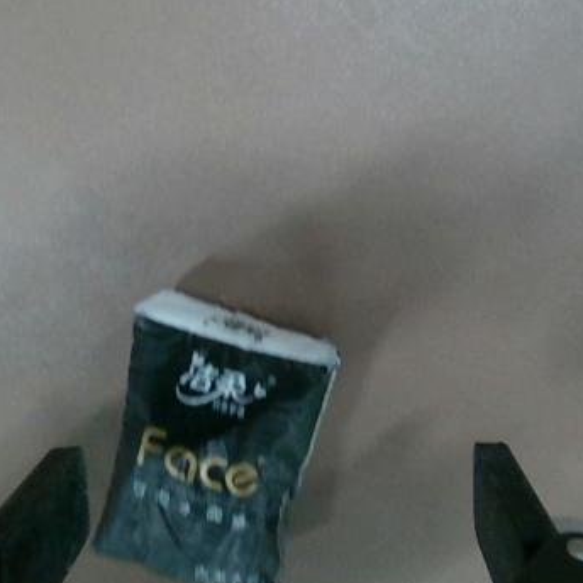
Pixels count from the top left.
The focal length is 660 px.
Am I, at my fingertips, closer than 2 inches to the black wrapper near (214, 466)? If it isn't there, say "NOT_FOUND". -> yes
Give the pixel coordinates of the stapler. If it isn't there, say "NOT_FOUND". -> NOT_FOUND
